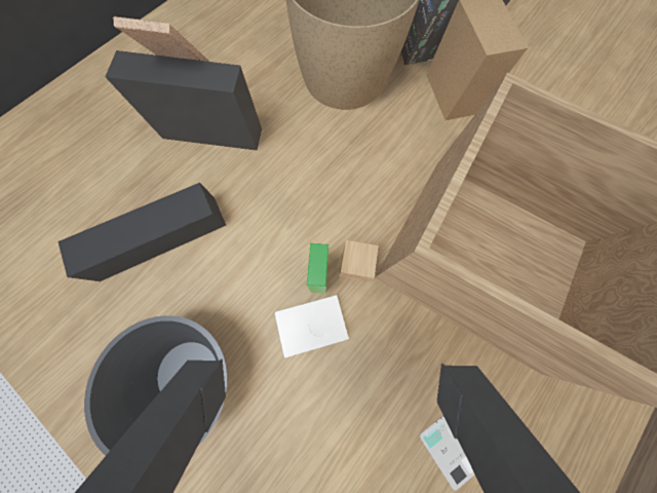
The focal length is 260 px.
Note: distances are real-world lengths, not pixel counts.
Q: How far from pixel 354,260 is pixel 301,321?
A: Around 0.083 m.
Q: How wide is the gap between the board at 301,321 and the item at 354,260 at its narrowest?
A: Around 0.021 m.
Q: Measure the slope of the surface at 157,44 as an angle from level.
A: Around 61°.
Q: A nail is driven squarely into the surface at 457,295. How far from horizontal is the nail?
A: Around 0°.
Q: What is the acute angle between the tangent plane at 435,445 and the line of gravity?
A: Around 90°.
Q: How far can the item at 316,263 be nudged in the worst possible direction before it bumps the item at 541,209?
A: Around 0.054 m.
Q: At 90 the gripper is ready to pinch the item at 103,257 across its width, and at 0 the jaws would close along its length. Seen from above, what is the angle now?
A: Around 28°.
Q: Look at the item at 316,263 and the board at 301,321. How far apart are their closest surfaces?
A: Around 0.005 m.
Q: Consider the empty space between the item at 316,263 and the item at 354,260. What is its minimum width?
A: Around 0.014 m.
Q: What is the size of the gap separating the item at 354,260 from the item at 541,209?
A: Around 0.007 m.
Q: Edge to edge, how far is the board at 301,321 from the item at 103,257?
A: Around 0.115 m.
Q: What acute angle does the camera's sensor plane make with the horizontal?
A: Around 14°.
